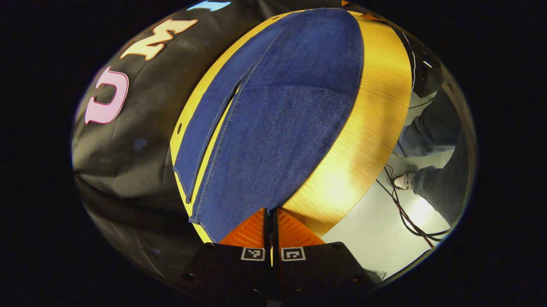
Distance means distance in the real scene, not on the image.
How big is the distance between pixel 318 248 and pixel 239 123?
0.20m

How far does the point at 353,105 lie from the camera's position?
4.34 inches

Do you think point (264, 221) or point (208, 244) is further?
point (264, 221)

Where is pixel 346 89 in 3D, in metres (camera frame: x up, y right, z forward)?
(0.082, 0.078, 0.114)

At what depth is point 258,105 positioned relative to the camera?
18.5 centimetres

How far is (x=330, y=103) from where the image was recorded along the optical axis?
12.3 centimetres

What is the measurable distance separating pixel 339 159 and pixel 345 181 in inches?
0.91

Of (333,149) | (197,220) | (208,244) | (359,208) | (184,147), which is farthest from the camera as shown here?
(359,208)

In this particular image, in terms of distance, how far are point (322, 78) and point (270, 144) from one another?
0.12 m

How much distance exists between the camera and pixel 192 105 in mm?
445

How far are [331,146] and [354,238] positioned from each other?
95.9 centimetres

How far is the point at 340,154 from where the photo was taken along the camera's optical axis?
0.11 meters

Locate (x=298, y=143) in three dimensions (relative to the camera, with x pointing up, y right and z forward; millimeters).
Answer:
(15, 26, 138)

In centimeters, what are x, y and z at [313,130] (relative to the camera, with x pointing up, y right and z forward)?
(3.0, 4.0, 13.1)

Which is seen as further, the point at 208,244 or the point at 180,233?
the point at 180,233

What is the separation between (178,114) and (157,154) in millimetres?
278

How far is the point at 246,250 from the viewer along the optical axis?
64mm

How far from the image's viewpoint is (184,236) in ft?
1.31

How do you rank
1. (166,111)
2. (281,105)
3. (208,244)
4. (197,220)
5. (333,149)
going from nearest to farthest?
(208,244), (333,149), (281,105), (197,220), (166,111)

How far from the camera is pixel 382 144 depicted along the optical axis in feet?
0.30

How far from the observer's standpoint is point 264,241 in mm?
78

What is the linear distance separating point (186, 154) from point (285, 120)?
1.057ft

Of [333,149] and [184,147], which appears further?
[184,147]
